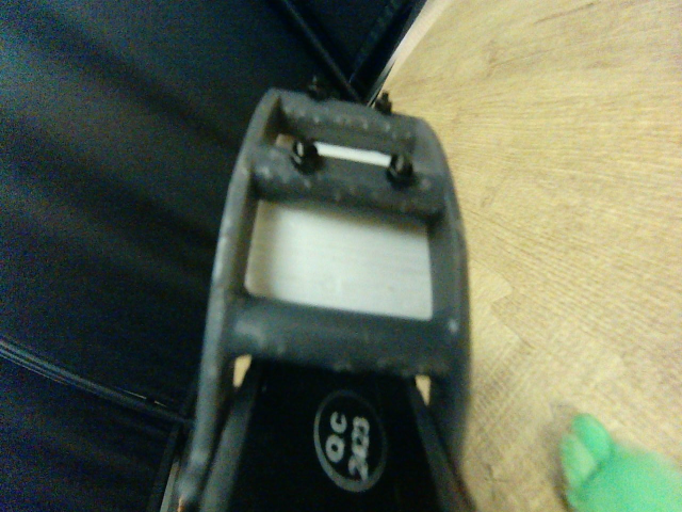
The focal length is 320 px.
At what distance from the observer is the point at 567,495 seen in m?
0.129

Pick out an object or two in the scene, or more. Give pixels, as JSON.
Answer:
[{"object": "black curtain", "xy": [107, 160]}, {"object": "wooden floor", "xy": [565, 160]}]
